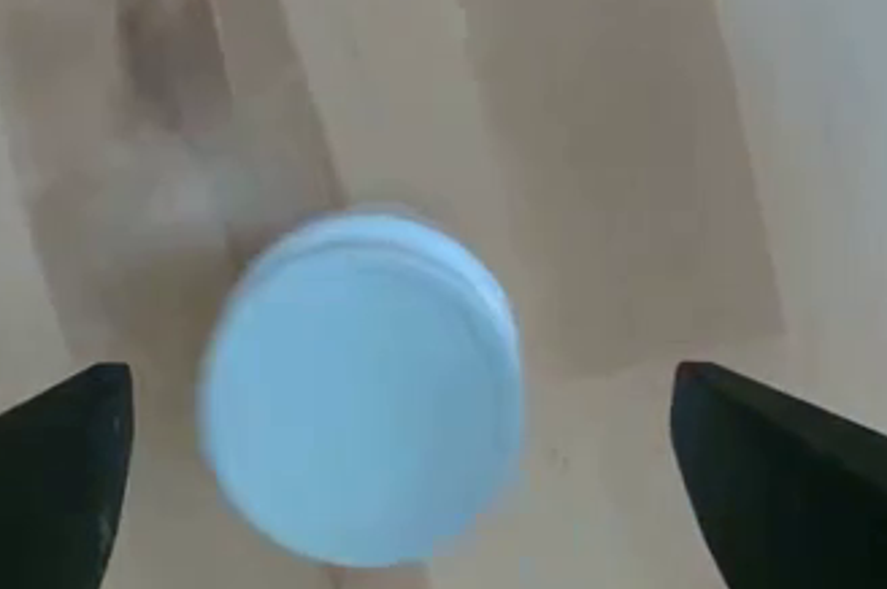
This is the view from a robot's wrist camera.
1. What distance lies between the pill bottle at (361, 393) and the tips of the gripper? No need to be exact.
0.02 meters
